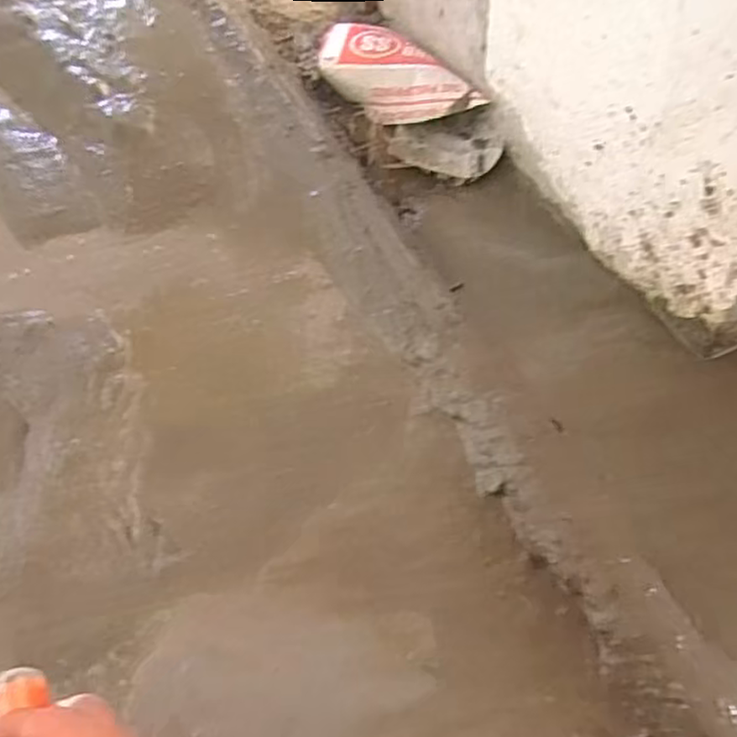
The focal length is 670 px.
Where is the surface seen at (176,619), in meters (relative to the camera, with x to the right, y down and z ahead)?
(-0.155, 0.203, 0.542)

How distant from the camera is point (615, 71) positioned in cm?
65.5

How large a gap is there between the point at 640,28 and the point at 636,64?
30mm

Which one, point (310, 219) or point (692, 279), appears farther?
point (310, 219)

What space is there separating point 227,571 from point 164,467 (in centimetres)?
11.7

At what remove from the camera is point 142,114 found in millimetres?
852

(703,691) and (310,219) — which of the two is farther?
(310,219)

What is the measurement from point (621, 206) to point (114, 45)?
710 mm

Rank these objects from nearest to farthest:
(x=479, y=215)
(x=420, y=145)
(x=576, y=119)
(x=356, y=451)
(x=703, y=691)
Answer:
(x=703, y=691) → (x=356, y=451) → (x=576, y=119) → (x=479, y=215) → (x=420, y=145)

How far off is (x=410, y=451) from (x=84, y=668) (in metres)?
0.318

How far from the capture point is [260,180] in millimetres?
796

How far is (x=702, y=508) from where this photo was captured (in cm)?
60.7

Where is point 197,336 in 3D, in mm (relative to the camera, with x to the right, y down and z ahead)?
(-175, -33, 688)

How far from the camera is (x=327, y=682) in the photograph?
0.521m

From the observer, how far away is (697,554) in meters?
0.584

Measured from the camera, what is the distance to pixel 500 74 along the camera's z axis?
2.699 ft

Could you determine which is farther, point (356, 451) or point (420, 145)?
point (420, 145)

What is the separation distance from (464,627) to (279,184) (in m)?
0.523

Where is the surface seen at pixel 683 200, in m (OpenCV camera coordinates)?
(0.298, -0.159, 0.636)

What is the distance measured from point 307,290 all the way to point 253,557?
0.936 ft

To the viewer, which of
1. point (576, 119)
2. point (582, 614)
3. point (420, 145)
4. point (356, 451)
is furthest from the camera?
point (420, 145)

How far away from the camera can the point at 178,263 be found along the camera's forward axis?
2.444ft

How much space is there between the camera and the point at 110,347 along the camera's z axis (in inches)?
26.63
